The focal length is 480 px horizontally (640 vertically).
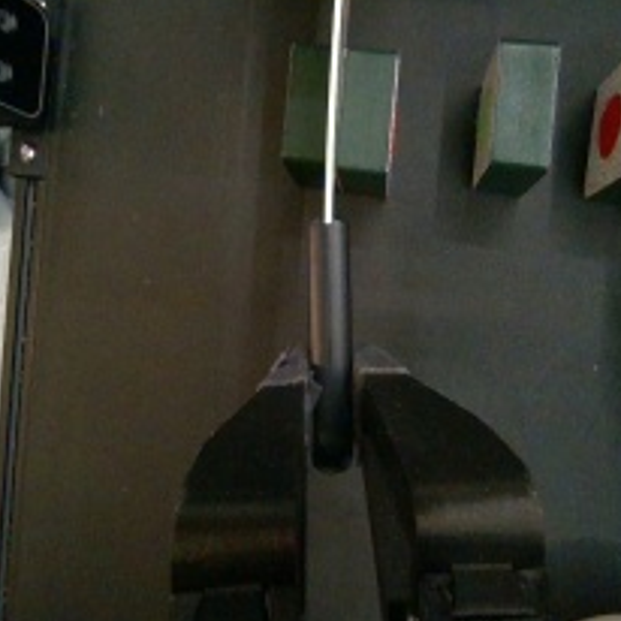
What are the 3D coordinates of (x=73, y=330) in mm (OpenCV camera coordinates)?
(-130, 8, 258)

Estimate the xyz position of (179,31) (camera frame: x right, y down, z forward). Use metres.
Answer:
(-0.071, -0.113, 0.253)

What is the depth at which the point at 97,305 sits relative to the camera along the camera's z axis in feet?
0.839

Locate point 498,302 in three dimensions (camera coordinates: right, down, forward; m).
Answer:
(0.090, -0.003, 0.226)

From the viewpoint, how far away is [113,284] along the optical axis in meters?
0.255

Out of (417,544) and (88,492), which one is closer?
(417,544)

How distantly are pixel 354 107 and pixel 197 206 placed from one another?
9.6 centimetres

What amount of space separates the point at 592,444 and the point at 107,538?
0.807 feet

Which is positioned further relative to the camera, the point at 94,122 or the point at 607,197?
the point at 94,122

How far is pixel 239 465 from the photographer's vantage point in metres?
0.083

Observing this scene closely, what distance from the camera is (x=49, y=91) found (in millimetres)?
257

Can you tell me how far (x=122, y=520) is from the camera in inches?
9.92

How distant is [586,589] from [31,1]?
348 millimetres

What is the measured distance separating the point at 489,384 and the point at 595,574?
0.079 m

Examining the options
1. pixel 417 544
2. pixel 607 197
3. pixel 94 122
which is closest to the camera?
pixel 417 544

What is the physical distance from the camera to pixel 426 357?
230 mm

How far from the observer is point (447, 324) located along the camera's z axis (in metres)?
0.229

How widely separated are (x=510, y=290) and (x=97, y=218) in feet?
0.710

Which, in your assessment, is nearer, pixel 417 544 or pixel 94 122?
pixel 417 544

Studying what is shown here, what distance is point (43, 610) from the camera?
257 mm

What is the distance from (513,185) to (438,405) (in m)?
0.144

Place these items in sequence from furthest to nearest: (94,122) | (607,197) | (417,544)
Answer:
(94,122)
(607,197)
(417,544)

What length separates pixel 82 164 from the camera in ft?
0.848
